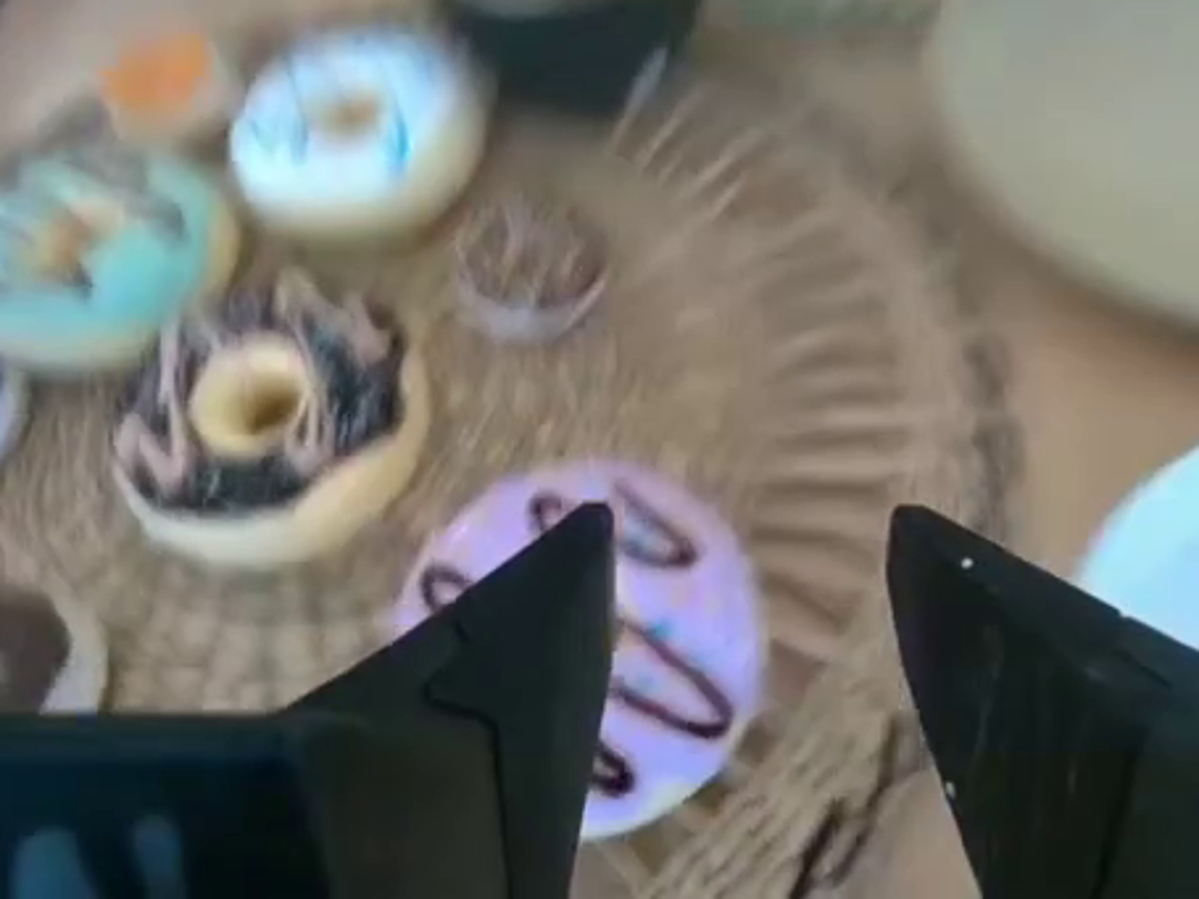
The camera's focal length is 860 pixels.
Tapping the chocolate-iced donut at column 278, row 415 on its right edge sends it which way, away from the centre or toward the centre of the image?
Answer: away from the centre
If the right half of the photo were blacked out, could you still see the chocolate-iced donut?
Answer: yes
